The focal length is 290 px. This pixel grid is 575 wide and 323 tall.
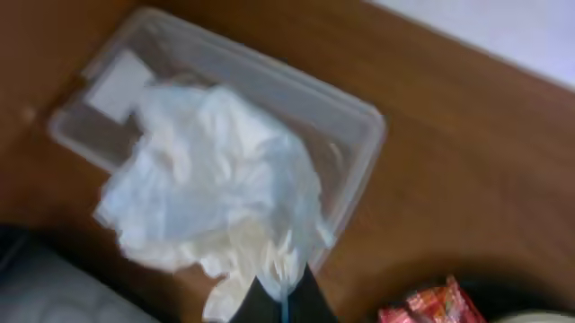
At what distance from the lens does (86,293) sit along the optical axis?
14.04 inches

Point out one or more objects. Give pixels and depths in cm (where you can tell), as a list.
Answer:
- red snack wrapper (429, 304): 31.9 cm
- clear plastic tub (360, 135)

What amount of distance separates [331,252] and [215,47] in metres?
0.29

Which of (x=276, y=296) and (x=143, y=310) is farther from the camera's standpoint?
(x=143, y=310)

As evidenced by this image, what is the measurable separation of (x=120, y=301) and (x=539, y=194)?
54.5 cm

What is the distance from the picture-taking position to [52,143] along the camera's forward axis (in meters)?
0.42

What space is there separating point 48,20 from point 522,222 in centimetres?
66.9

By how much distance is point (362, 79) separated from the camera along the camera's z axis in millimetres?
426

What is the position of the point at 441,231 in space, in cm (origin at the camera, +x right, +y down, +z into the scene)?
(19.3, 8.8, 36.4)

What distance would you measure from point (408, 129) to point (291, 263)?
0.37 m

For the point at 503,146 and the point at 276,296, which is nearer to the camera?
the point at 276,296

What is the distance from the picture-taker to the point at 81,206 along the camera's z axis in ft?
1.27

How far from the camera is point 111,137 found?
0.40 m

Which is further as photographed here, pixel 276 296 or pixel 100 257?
pixel 100 257

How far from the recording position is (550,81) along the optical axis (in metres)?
0.41

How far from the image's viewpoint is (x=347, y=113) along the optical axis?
0.32 m

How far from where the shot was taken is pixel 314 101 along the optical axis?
347 mm

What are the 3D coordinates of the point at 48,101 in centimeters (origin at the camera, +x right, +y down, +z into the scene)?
(-35.6, -9.0, 43.1)
